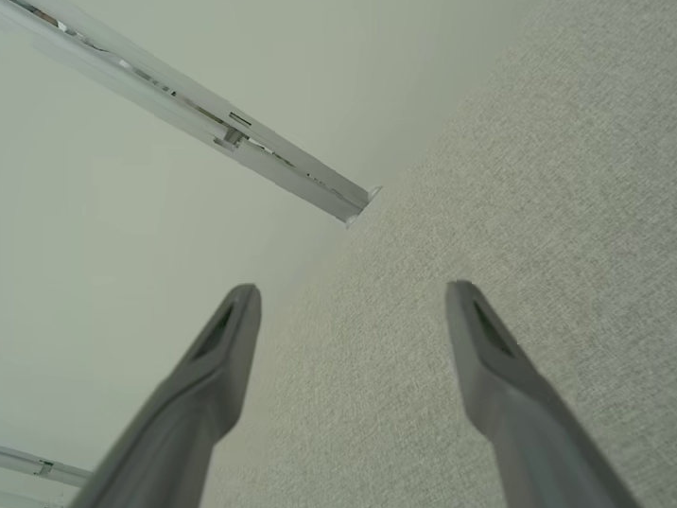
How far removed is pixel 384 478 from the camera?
24.4cm

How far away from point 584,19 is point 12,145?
31.39 inches

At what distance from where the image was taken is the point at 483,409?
0.273 ft

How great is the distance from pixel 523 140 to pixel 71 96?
26.77 inches

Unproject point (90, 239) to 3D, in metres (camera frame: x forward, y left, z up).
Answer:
(0.826, 0.443, 0.025)

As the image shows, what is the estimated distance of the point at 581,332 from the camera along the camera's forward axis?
19.0 centimetres

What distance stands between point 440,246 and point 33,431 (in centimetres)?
120.0

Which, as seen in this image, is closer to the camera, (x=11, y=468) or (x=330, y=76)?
(x=330, y=76)

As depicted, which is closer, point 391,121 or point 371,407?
point 371,407

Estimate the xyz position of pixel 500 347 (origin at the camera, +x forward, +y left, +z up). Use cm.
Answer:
(8.7, -3.0, -1.8)

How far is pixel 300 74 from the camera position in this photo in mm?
698

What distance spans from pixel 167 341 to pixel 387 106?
0.649 m

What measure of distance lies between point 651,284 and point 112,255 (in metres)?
0.858

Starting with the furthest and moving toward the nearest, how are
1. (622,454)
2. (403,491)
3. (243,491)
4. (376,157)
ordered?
(376,157), (243,491), (403,491), (622,454)

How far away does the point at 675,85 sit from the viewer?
207 mm

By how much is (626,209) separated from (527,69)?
16.2 cm

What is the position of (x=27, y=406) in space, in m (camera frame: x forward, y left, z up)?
(1.038, 0.707, -0.347)

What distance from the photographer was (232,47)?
672mm

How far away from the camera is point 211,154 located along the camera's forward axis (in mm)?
759

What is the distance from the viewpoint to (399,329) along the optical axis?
0.293 m

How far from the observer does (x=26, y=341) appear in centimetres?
93.7

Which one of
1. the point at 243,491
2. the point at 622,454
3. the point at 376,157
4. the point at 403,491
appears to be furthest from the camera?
the point at 376,157
